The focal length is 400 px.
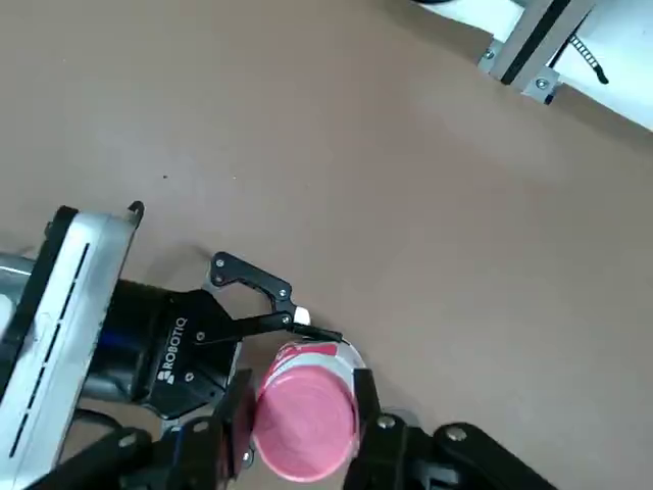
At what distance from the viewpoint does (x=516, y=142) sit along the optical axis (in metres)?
0.38

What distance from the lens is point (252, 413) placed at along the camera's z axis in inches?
5.53

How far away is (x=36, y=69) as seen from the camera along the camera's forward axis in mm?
417

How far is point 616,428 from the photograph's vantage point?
33.3 centimetres

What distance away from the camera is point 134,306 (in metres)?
0.24

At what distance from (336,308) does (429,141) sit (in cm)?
18.6

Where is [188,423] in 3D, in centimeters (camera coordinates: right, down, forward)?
(-3.9, 4.9, 10.9)

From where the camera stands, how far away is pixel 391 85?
39.8 centimetres

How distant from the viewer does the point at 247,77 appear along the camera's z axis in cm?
40.6

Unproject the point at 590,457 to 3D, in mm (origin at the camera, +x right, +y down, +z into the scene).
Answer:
(221, 177, 330)

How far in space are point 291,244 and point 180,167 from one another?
136mm

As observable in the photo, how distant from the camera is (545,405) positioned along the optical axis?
338 mm

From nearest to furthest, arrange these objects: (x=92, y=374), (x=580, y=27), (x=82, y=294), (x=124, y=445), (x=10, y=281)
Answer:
1. (x=124, y=445)
2. (x=82, y=294)
3. (x=10, y=281)
4. (x=92, y=374)
5. (x=580, y=27)

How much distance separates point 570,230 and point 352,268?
207 millimetres

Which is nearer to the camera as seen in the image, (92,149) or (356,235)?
(356,235)

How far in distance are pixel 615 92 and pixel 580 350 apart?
0.23 meters

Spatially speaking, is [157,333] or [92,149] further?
[92,149]
